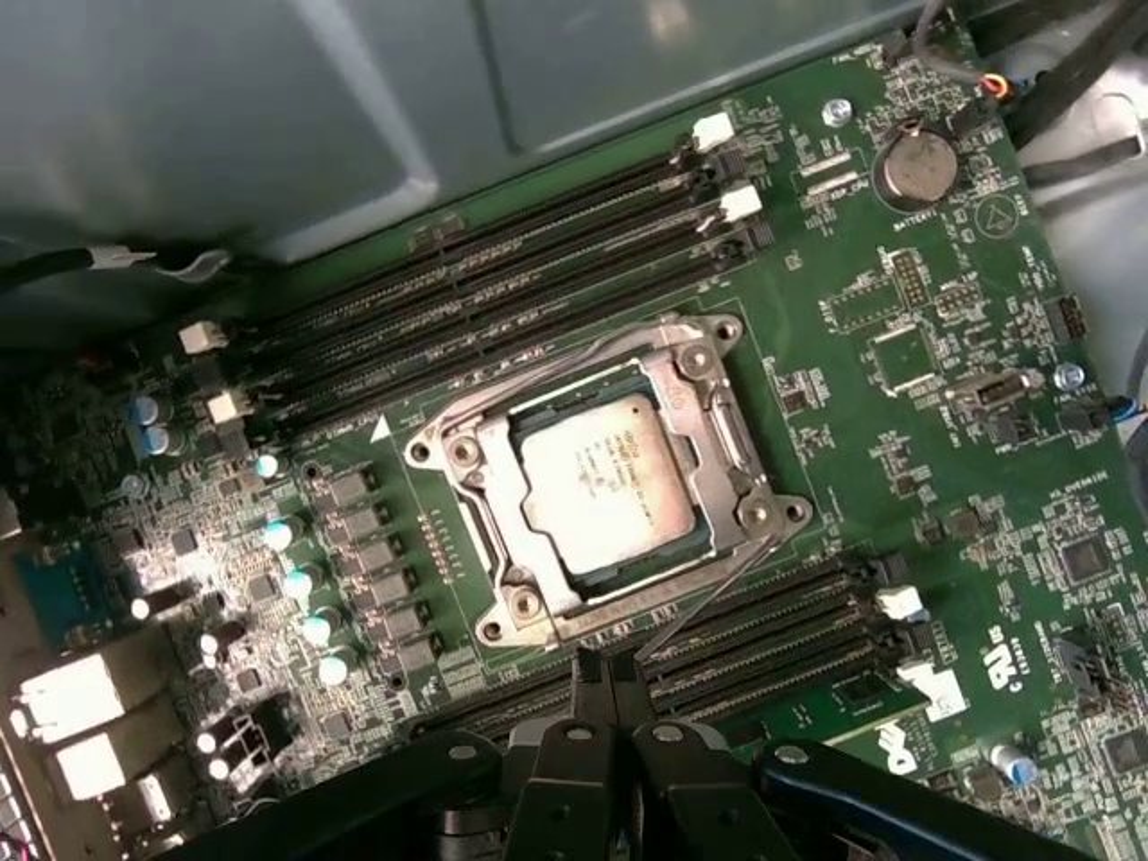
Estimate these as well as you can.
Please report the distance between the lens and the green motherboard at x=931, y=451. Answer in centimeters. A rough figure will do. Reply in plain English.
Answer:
It's 21 centimetres away.
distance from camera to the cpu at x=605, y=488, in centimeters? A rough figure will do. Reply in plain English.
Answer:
Roughly 20 centimetres.
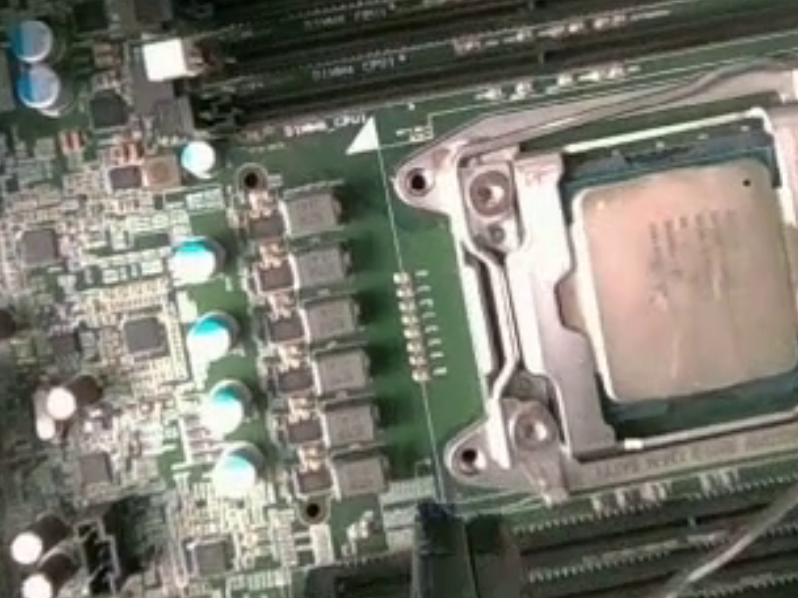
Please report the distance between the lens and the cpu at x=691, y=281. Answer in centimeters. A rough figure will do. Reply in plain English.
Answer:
It's 20 centimetres away.
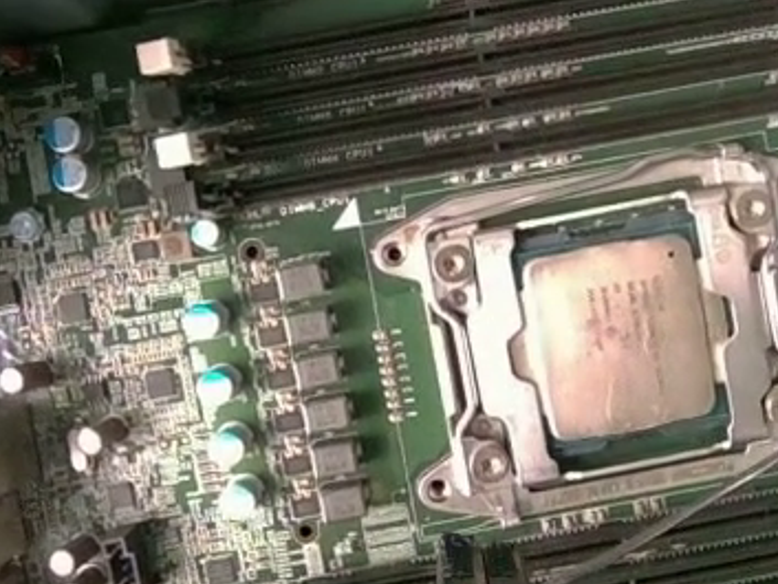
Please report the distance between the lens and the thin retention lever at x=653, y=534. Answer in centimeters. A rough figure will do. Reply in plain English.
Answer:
It's 21 centimetres away.
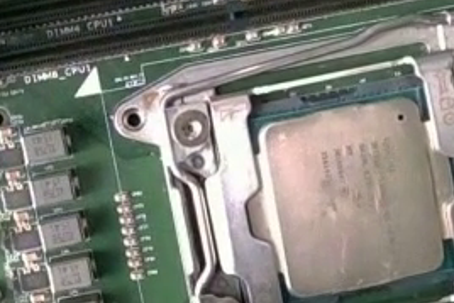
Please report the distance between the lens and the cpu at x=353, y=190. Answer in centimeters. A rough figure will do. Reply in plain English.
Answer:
It's 16 centimetres away.
